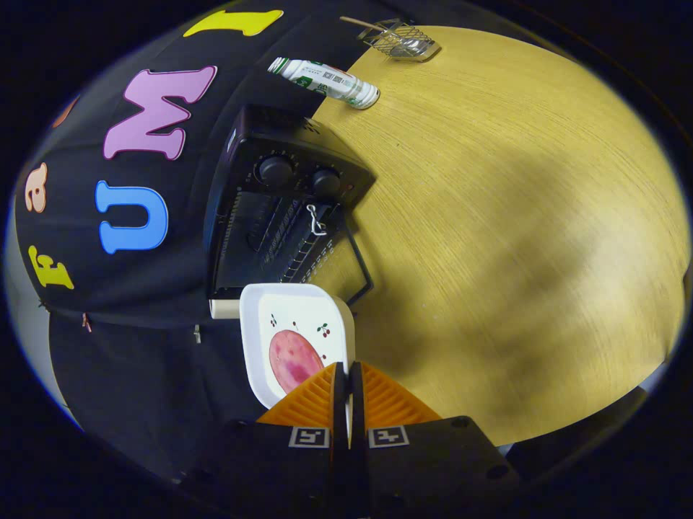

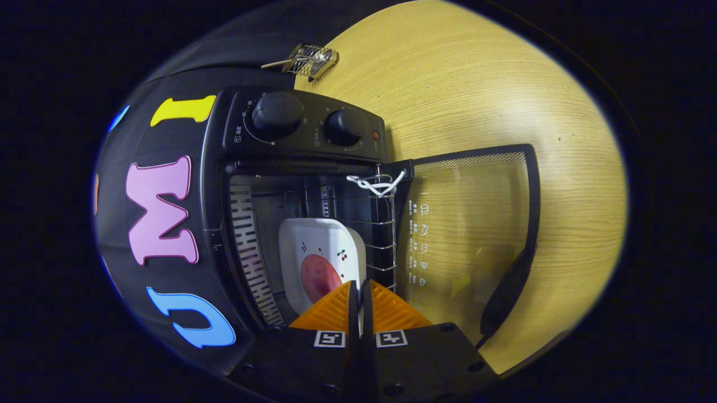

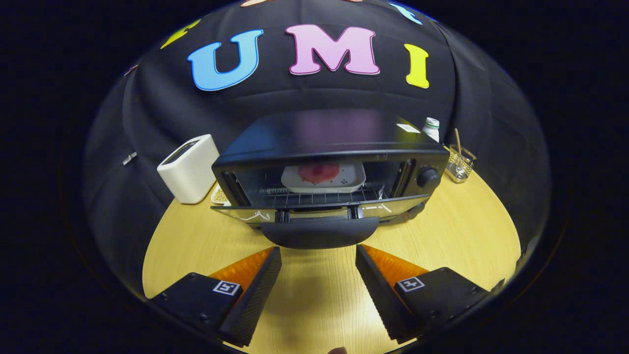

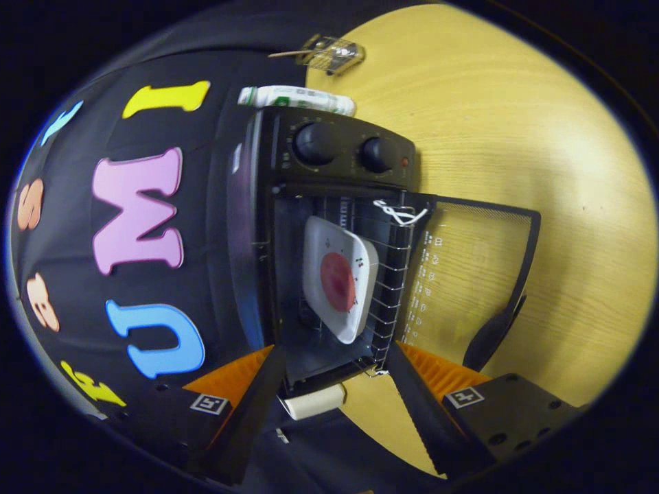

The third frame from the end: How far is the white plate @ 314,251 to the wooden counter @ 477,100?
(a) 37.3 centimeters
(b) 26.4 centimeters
b
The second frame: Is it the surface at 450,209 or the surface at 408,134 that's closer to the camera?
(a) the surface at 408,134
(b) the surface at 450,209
b
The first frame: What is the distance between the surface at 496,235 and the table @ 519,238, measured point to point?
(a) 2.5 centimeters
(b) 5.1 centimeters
a
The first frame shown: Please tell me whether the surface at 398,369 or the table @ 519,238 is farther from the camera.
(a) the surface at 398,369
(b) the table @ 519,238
a
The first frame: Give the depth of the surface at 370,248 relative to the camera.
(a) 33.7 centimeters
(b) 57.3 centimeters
a
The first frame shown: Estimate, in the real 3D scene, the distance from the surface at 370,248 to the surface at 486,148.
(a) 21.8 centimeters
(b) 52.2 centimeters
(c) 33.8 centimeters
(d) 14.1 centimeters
a
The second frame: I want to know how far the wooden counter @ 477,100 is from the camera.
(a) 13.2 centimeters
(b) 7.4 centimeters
a
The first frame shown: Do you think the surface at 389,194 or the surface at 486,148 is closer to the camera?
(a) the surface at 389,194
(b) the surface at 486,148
b
